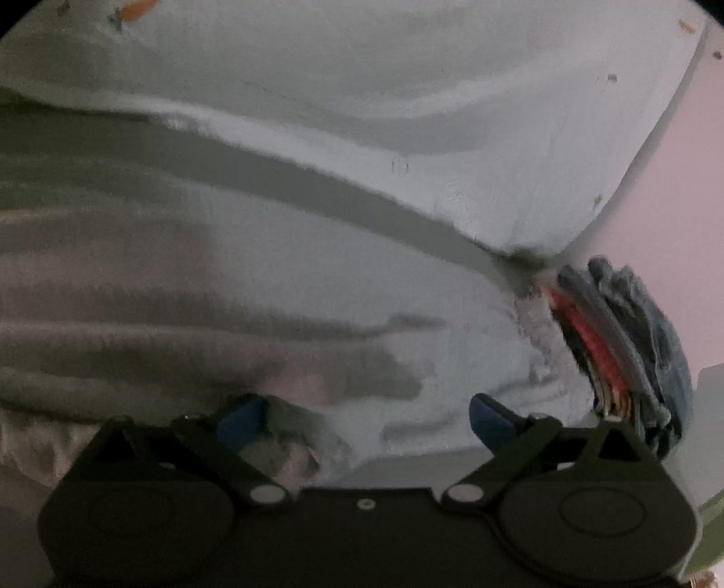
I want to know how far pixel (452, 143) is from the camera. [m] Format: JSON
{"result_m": 0.421}
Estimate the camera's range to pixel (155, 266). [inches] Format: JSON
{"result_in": 7.8}
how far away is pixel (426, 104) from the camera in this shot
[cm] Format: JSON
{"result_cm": 36.8}
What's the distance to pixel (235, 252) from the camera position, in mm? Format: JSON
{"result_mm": 247}
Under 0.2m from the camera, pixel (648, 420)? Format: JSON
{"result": false}
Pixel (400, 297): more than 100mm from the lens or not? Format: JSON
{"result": true}
